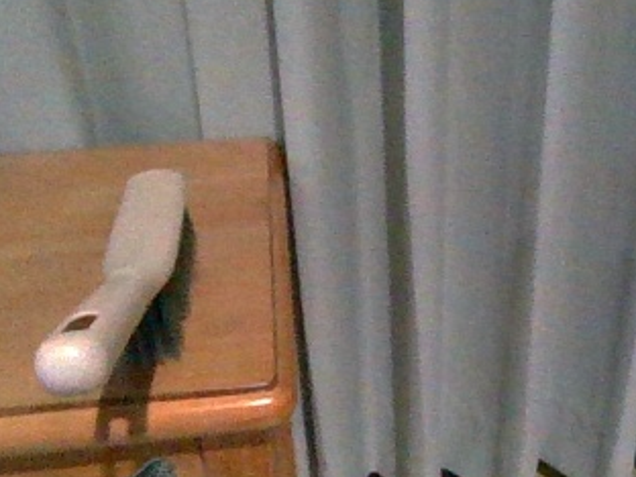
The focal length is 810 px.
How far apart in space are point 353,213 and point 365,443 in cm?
31.9

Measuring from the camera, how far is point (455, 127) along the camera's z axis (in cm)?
81.9

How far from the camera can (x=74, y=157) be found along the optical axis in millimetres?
711

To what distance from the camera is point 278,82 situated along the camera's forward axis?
0.781m

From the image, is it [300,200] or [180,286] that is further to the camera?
[300,200]

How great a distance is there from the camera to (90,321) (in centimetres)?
36.5

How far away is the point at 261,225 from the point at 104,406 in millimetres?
204

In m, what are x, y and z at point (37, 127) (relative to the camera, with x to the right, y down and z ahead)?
(-0.248, -0.097, 0.780)

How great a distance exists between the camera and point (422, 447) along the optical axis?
0.930 m

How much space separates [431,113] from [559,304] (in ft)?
0.936

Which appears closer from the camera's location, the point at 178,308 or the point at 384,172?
the point at 178,308

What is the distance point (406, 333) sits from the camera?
34.48 inches

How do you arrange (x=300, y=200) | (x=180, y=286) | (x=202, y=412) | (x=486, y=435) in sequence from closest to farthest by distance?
1. (x=202, y=412)
2. (x=180, y=286)
3. (x=300, y=200)
4. (x=486, y=435)

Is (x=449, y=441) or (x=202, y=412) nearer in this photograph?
(x=202, y=412)

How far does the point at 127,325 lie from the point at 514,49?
533mm

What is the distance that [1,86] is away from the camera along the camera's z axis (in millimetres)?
766

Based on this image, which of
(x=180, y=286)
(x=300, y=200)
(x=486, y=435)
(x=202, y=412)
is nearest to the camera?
(x=202, y=412)

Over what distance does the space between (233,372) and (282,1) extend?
1.305 ft

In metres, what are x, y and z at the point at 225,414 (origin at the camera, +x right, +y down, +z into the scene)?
(-0.046, 0.089, 0.412)

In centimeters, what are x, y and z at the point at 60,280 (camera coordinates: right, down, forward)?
(-15.9, 2.8, 53.4)

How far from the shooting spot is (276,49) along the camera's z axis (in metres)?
0.751

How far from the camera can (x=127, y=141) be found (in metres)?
0.799

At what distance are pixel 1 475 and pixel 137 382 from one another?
0.266ft
